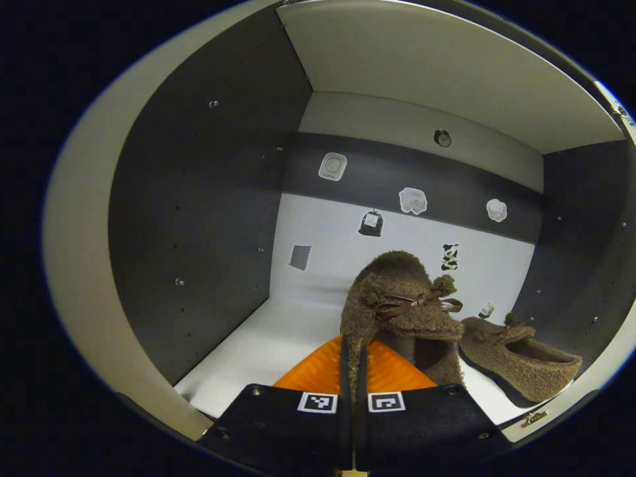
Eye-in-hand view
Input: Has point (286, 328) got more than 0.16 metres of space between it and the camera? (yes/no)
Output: Yes.
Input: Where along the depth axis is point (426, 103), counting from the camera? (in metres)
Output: About 0.249 metres.
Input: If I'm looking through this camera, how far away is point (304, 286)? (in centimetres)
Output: About 35.4 centimetres.
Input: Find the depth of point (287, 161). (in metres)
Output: About 0.315 metres.
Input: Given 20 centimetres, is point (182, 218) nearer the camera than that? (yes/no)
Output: Yes.
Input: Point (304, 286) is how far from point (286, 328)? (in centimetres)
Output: About 9.4 centimetres.
